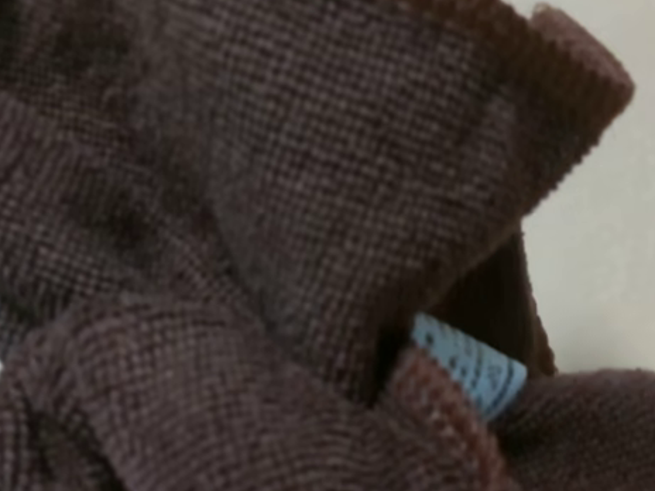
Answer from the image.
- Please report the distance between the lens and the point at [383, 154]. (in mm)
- Its depth is about 79 millimeters.
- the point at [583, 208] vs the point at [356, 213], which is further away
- The point at [583, 208] is further away.
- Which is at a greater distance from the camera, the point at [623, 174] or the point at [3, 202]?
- The point at [623, 174] lies farther out.
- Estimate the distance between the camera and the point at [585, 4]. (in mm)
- I'd say 237 millimeters.
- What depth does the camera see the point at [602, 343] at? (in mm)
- Around 205 millimeters.
